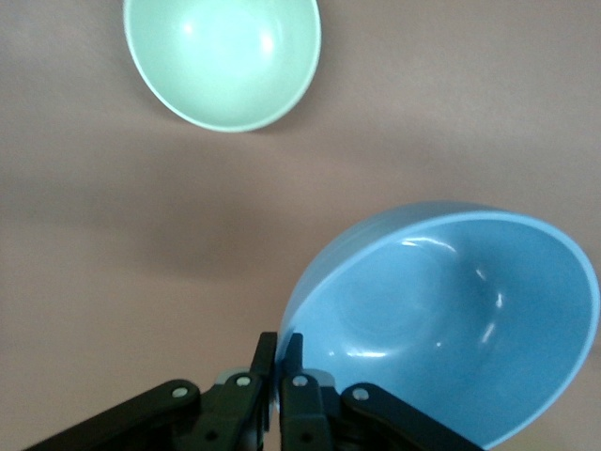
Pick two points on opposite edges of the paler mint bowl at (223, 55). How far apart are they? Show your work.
Real size ≈ 12.9 cm
Edge pixels: (136, 66), (316, 66)
Size in pixels = 316 − 136 = 180 px
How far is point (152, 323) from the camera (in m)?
0.390
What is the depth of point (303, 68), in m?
0.278
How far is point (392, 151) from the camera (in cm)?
35.9
